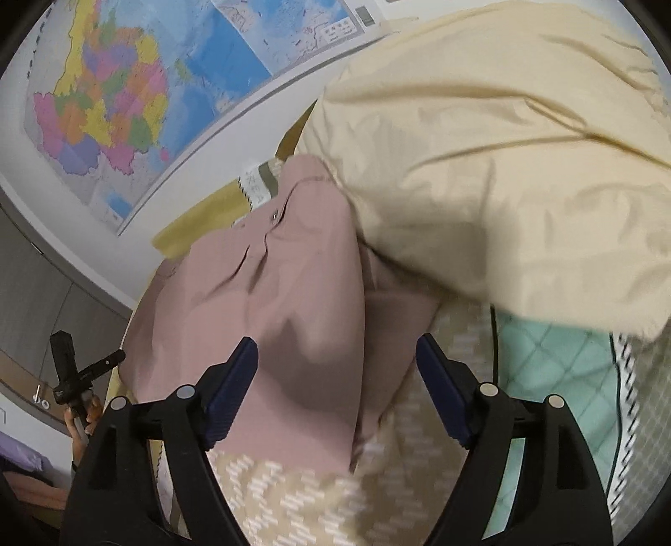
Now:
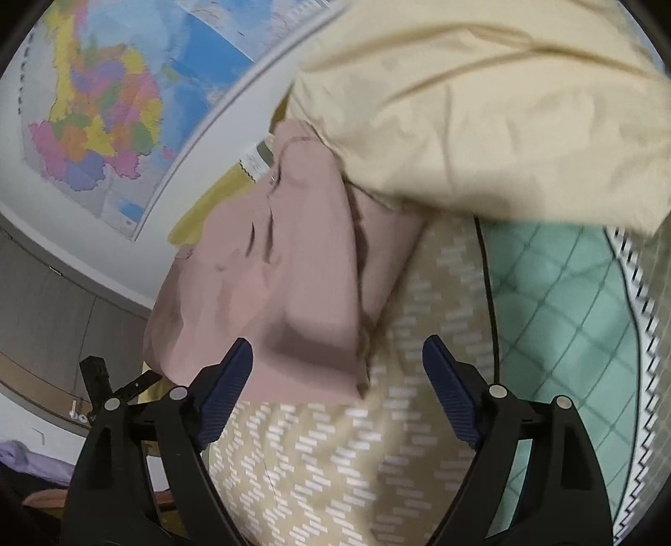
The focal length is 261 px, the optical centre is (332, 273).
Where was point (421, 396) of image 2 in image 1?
[415, 475]
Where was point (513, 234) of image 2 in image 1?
[526, 332]
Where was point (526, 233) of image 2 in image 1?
[538, 332]
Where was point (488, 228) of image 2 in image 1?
[503, 323]
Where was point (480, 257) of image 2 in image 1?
[492, 351]
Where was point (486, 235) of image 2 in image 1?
[500, 329]
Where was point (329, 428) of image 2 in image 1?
[318, 493]
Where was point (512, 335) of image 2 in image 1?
hidden
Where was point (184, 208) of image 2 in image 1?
[173, 214]
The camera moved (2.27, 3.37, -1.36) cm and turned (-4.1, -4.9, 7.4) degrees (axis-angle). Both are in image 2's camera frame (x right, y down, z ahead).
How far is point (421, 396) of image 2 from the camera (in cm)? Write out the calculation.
Same point in image 1: (415, 475)
Lens distortion: too large to triangulate
Estimated depth ≈ 12.7 cm
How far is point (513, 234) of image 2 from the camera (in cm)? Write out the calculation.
Same point in image 1: (526, 332)
Lens distortion: too large to triangulate
Estimated depth ≈ 12.6 cm
